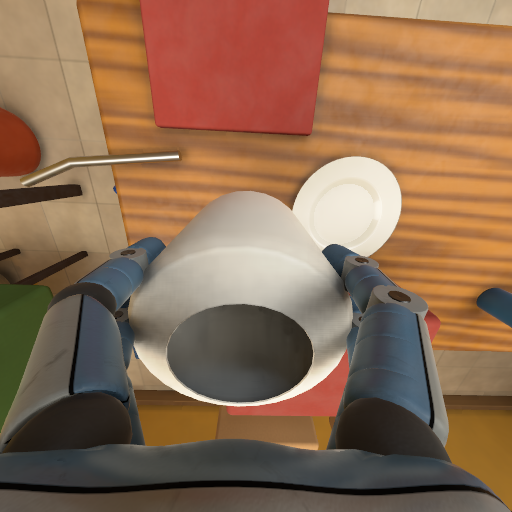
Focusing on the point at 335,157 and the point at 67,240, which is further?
the point at 67,240

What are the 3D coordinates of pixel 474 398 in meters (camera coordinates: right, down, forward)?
(2.042, 1.331, 1.891)

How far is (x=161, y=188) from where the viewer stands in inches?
16.37

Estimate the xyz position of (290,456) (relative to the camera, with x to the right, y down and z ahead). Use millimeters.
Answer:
(5, 31, 31)

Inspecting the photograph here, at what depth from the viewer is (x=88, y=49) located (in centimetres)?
33.1

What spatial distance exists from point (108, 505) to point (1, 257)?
188.8cm

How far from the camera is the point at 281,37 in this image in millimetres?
312

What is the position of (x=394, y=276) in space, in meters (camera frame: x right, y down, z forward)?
(0.346, 0.051, 0.505)

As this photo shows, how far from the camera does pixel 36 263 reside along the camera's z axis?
132.7cm

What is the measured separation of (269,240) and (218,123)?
1.156 ft

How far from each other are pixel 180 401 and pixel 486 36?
2388 millimetres

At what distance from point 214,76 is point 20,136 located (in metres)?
1.255

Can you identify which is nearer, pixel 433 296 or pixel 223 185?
pixel 223 185

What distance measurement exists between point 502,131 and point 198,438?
2.225m

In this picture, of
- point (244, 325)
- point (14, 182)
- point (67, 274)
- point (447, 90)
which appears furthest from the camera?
point (67, 274)

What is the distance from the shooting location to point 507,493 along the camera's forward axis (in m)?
1.367

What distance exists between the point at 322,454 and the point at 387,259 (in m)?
0.547

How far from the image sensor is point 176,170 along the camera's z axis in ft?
1.322

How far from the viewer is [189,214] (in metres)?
0.438

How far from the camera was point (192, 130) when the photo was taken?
376mm

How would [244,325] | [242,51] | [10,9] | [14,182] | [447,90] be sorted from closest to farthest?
[244,325] < [242,51] < [447,90] < [10,9] < [14,182]

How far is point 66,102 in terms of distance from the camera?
0.991 m

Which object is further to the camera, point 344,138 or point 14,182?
point 14,182
